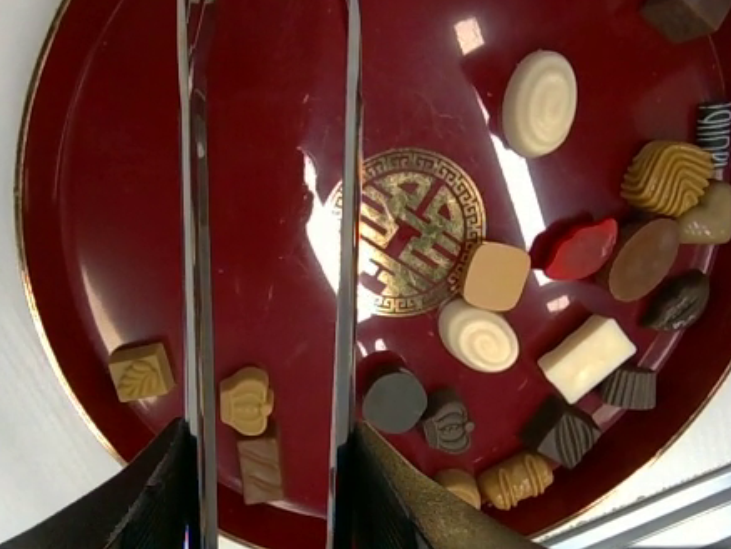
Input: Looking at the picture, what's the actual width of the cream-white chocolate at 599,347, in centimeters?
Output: 2.3 cm
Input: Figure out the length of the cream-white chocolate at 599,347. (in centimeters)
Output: 3.6 cm
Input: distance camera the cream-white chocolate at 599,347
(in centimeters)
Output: 27.8 cm
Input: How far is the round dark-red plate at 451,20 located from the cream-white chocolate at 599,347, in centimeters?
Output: 14.6 cm
